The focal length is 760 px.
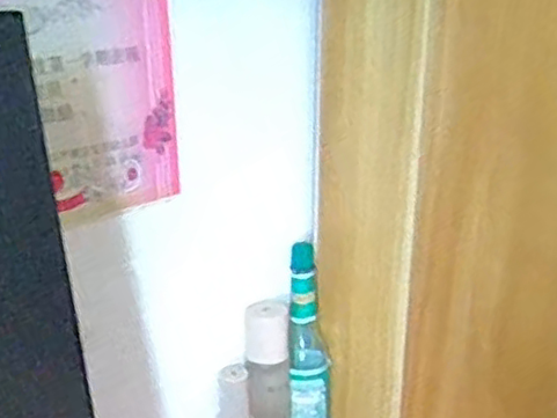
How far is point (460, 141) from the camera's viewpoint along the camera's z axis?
1.957 ft

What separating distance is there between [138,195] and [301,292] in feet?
0.633

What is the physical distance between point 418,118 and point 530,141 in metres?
0.093

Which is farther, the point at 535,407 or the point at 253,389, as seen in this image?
the point at 253,389

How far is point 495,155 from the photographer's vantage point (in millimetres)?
578

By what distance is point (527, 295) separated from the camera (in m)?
0.576

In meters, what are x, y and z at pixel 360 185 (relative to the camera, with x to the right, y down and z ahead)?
(0.070, -0.019, 0.668)

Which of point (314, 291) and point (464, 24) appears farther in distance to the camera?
point (314, 291)

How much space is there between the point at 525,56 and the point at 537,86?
0.023m

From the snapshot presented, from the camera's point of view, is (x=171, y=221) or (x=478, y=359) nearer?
(x=478, y=359)

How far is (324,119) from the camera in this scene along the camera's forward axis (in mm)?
685

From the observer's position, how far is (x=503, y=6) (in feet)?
1.818

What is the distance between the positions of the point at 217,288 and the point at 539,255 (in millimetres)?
282

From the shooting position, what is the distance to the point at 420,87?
0.611m

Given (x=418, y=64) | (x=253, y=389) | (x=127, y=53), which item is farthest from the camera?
(x=253, y=389)

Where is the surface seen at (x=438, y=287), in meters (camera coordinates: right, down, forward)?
(0.129, 0.065, 0.628)

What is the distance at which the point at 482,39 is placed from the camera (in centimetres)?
57.0

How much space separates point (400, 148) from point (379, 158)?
2.2cm

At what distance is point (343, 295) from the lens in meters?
0.701

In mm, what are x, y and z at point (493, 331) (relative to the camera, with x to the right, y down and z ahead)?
(166, 96, 601)

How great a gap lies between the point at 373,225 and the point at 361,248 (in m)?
0.026

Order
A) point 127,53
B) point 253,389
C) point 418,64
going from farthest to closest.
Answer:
point 253,389 → point 418,64 → point 127,53

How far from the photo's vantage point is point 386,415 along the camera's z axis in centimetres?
69.0
